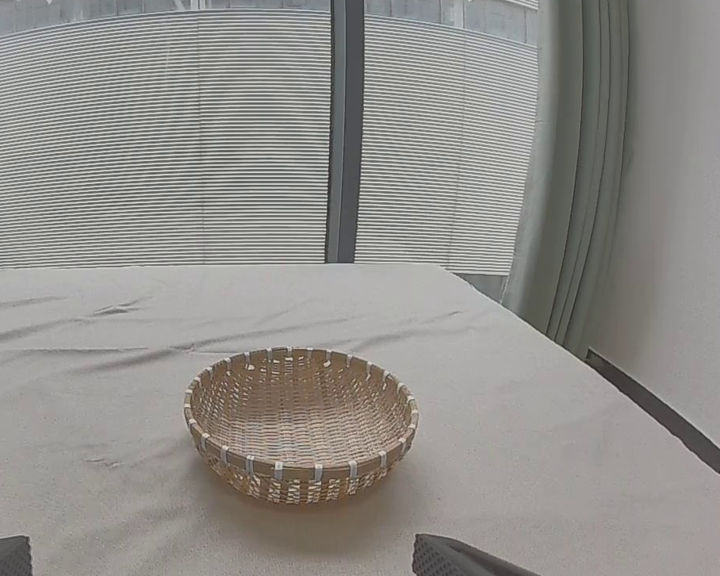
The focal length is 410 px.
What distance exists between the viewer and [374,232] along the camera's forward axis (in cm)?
150.8

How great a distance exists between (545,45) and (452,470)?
1512 mm

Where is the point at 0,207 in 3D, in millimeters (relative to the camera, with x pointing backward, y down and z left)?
(-1142, -352, 1301)

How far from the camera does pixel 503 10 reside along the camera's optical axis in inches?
55.38

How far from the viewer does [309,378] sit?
60.5 cm

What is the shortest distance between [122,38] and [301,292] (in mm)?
1092

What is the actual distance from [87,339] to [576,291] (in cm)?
166.6

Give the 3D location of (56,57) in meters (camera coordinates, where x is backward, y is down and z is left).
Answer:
(-1.098, -0.869, 0.990)

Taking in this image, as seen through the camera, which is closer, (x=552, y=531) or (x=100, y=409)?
(x=552, y=531)

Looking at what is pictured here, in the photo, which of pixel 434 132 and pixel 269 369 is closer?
pixel 269 369

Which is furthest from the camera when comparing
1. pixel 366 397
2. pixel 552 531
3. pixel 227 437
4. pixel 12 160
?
pixel 12 160

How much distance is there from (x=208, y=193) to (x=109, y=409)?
1057mm

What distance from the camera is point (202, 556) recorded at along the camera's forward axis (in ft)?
1.029

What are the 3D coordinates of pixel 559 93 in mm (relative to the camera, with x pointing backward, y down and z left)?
(-1415, -674, -729)

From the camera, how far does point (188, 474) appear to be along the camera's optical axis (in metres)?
0.411

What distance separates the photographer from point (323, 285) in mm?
1193

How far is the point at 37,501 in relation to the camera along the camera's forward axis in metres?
0.317

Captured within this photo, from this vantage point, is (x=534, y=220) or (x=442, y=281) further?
(x=534, y=220)

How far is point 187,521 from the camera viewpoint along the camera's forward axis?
34.8 cm

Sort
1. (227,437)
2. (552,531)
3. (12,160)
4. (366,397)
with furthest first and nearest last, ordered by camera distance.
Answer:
(12,160) > (366,397) > (227,437) > (552,531)

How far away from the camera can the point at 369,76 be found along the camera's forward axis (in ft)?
4.448

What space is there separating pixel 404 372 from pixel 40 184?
1.406m

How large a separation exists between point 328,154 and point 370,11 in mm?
513
